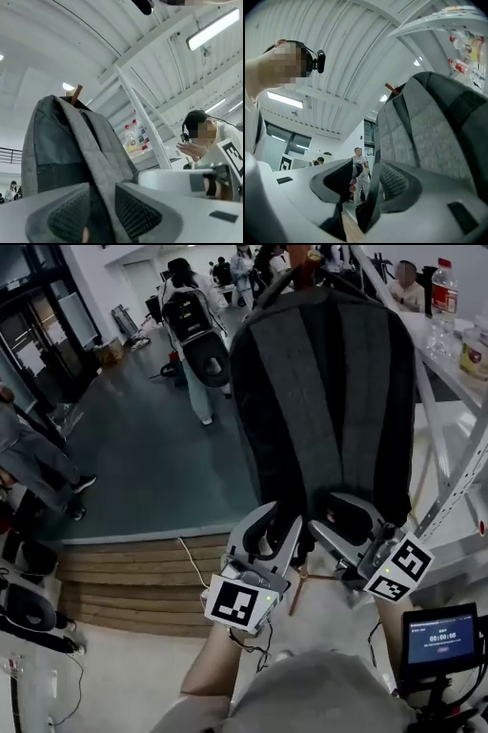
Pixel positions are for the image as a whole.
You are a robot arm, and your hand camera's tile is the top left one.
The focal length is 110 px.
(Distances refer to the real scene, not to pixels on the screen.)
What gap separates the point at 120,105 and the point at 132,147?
37.6 centimetres

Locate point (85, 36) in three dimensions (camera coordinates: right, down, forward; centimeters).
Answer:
(-39.4, -105.8, 112.7)

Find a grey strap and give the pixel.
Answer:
[99, 180]

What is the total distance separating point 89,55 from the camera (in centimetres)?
135.1

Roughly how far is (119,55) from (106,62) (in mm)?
214

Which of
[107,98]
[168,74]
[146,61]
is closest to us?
[107,98]

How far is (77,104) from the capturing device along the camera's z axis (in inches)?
14.95

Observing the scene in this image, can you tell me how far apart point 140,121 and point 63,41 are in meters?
1.365

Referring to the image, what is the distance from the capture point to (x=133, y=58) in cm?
143.8

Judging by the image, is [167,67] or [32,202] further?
[167,67]

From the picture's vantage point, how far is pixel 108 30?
1.173 meters

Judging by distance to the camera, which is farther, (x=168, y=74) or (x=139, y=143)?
(x=168, y=74)

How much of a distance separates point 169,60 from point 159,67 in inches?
9.00

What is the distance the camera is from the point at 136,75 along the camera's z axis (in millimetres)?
1940

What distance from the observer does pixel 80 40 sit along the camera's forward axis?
1.146 m

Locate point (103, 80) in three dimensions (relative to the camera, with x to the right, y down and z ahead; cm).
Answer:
(-25.7, -63.0, 161.9)

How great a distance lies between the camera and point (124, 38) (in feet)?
4.339

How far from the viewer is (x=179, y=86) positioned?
257.2 cm
